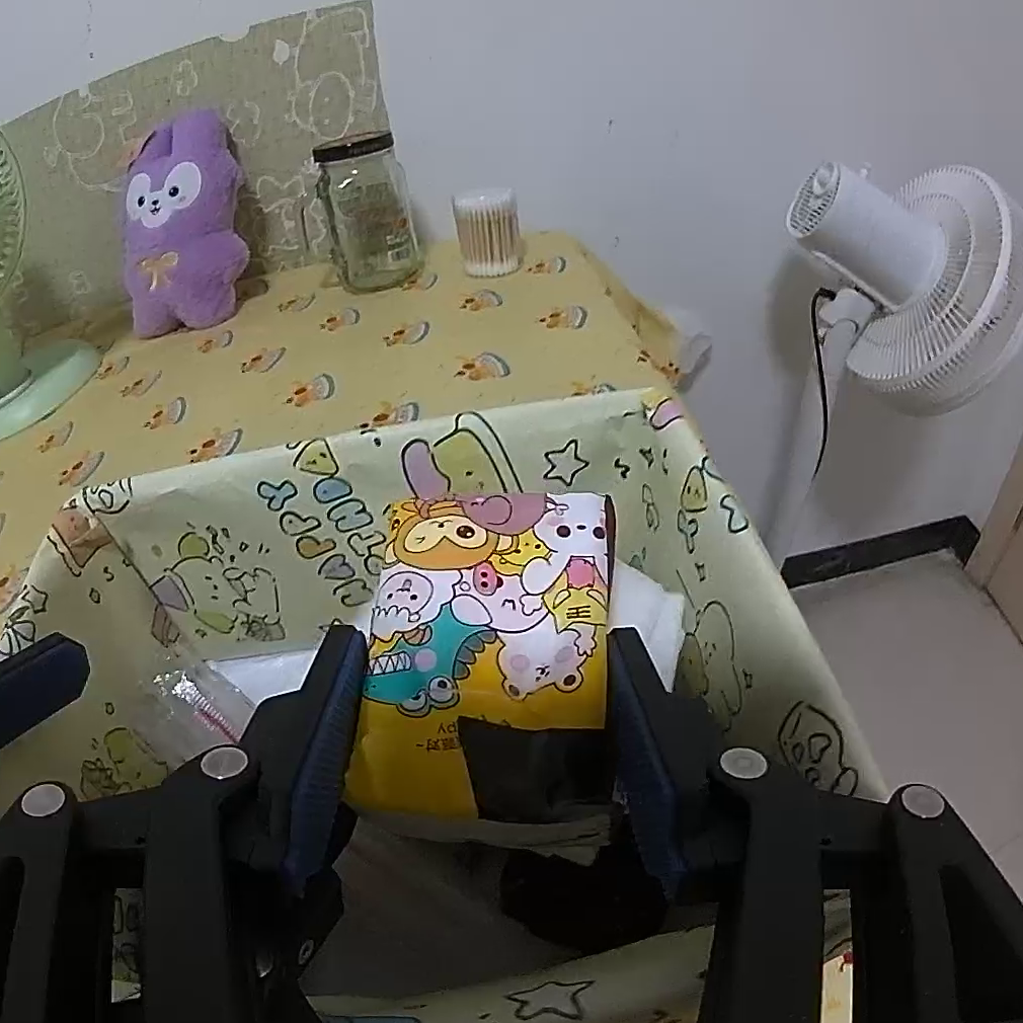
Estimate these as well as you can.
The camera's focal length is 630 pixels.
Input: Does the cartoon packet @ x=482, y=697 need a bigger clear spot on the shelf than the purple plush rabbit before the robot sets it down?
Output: no
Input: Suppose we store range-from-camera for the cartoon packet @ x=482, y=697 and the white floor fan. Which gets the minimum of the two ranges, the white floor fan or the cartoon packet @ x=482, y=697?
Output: the cartoon packet
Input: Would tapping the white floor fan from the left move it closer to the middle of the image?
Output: no
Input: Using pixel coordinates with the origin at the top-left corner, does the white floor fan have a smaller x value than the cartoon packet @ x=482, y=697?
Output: no
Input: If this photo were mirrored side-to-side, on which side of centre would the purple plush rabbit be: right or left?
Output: right
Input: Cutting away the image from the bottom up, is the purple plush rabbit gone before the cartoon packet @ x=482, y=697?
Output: no
